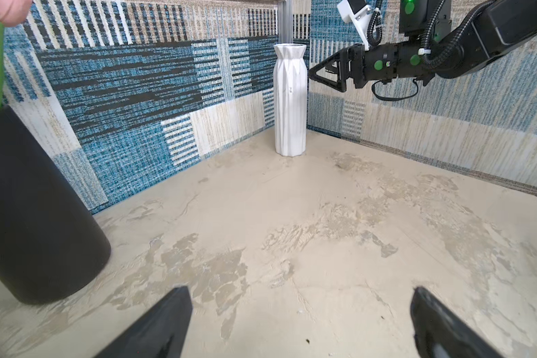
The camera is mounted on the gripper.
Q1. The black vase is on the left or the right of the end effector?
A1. left

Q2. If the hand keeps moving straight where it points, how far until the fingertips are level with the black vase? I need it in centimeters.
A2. 13.9 cm

